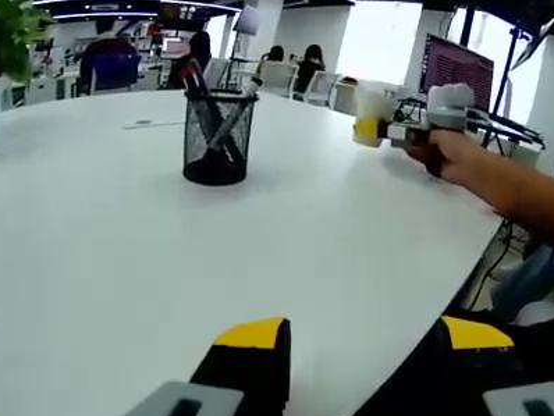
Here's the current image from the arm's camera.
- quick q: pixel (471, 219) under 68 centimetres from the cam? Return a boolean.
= True
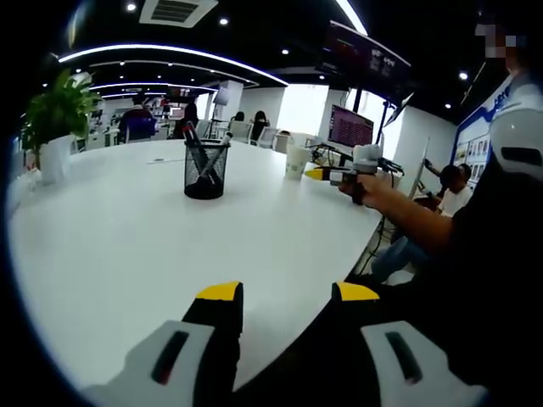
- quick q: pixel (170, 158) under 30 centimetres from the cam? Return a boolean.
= False
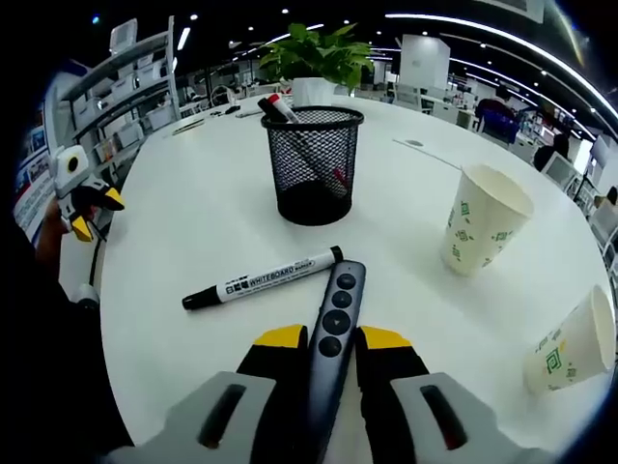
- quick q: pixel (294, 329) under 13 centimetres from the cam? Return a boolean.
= True
